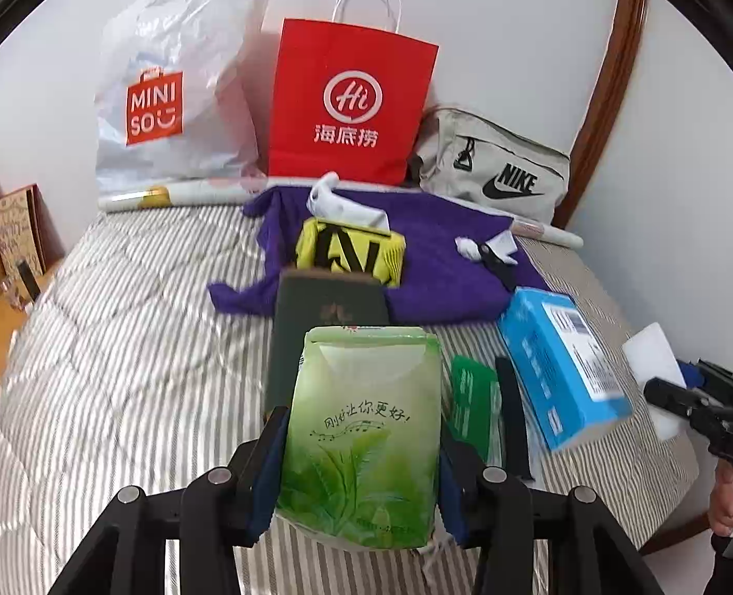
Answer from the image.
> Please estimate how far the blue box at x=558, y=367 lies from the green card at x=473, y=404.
about 82 mm
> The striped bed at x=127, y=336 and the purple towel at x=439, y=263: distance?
about 351 mm
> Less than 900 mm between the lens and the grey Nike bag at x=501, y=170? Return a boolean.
true
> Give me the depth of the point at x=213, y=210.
about 389 mm
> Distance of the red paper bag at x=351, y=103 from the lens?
about 409 mm
